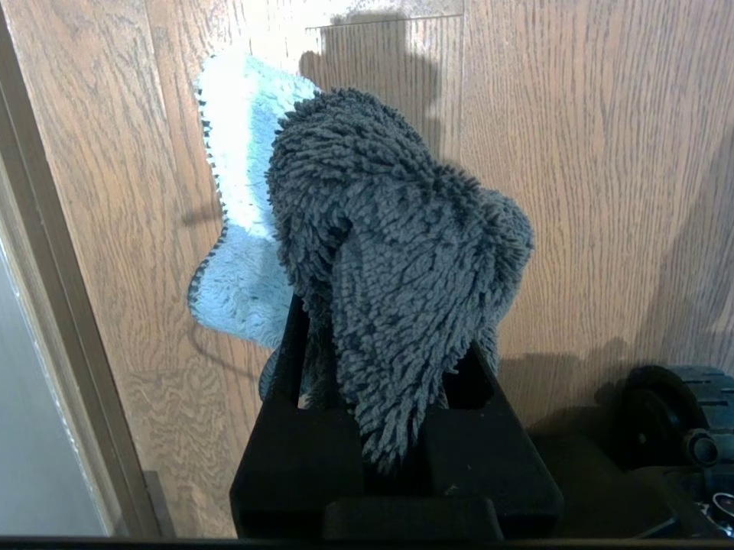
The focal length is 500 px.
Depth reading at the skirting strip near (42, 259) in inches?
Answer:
about 18 inches
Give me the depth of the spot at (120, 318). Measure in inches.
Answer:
about 21 inches
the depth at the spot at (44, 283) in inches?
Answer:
about 18 inches
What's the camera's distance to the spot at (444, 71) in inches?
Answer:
about 18 inches
